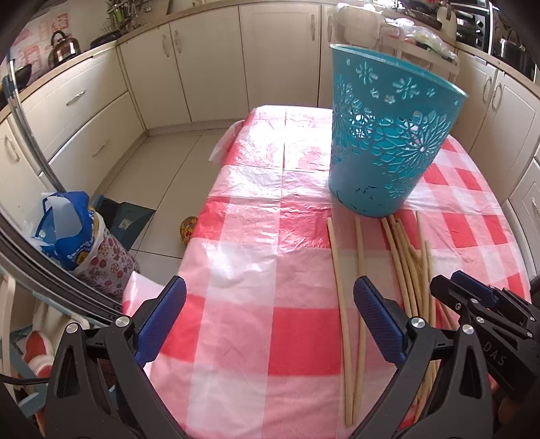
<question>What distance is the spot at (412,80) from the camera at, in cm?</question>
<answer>8.6</answer>
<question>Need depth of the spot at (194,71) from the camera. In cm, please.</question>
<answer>84.5</answer>
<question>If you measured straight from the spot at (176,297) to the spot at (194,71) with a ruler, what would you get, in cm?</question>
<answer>116.9</answer>
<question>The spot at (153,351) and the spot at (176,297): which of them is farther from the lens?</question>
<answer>spot at (176,297)</answer>
